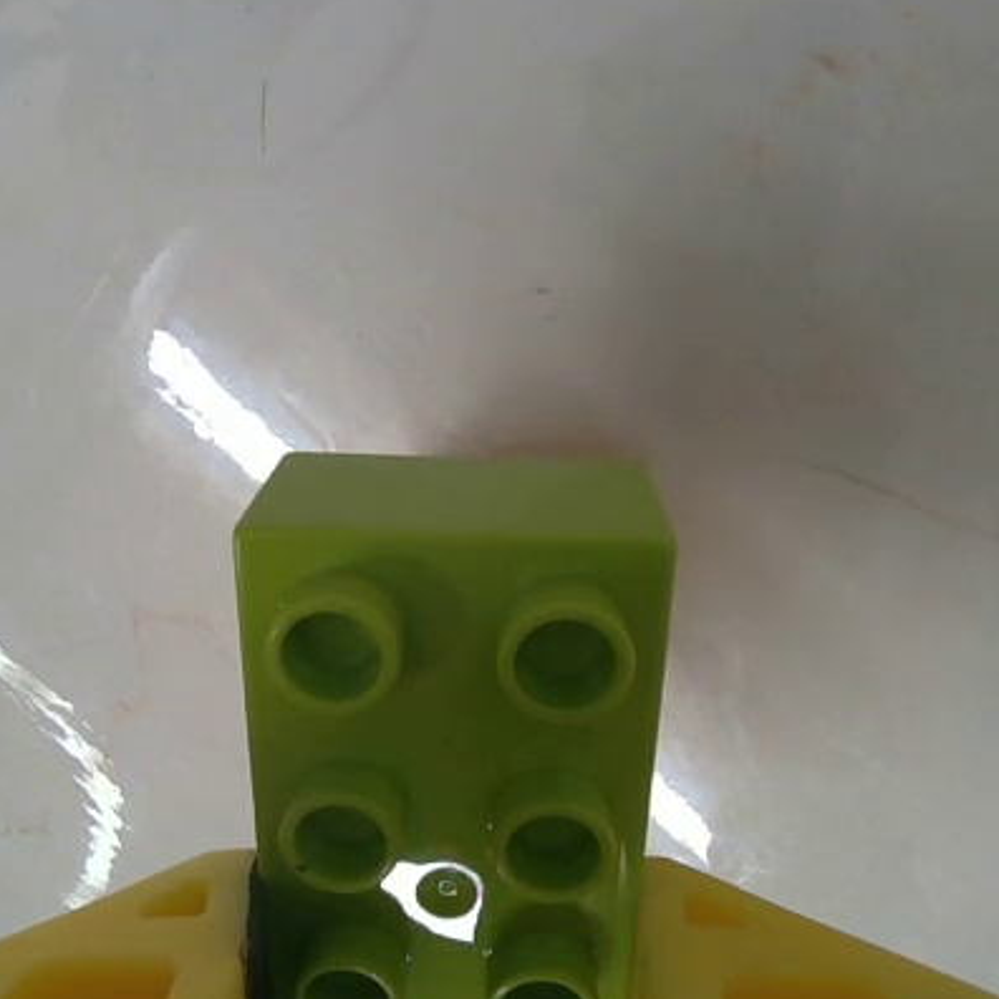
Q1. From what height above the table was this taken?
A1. 4.9in.

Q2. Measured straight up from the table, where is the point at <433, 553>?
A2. 2.3in.

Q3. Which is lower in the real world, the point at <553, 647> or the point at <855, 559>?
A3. The point at <855, 559>.

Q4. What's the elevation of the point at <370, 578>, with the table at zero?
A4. 2.4in.

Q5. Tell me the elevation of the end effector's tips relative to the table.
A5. 2.1in.

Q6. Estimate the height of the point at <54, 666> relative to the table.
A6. 0.0in.

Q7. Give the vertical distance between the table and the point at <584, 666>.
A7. 2.3in.

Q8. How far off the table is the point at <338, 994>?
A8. 2.5in.

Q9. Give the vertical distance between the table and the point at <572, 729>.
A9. 2.3in.

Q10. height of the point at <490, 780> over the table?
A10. 2.3in.

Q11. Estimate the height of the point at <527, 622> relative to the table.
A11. 2.4in.

